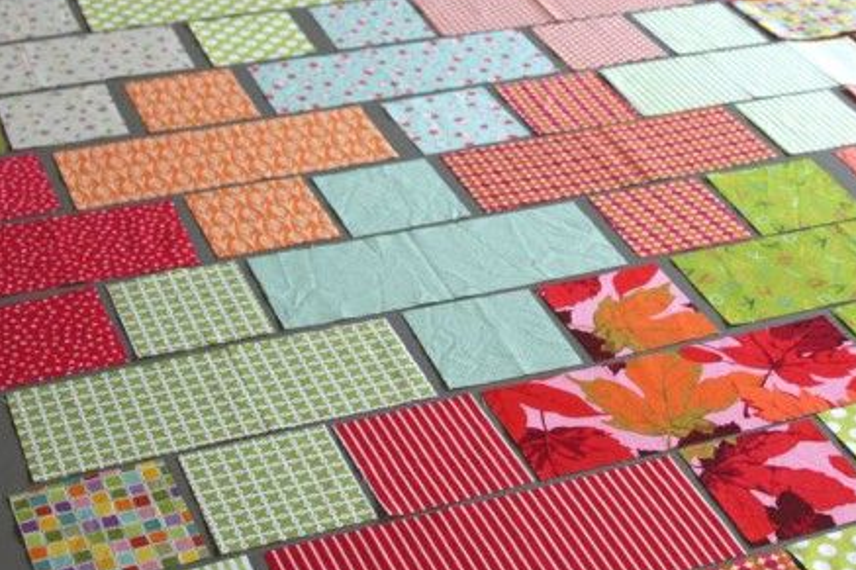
The z-distance from the camera to the red fabric square @ (63, 251) is 1.69 metres.
Measured from the camera, the orange fabric square @ (220, 155) is 1.80 metres away.
The light blue fabric square @ (431, 265) has a depth from the camera of 1.69 metres.
In this image, the depth of the point at (332, 75) is roughly 1.91 metres.
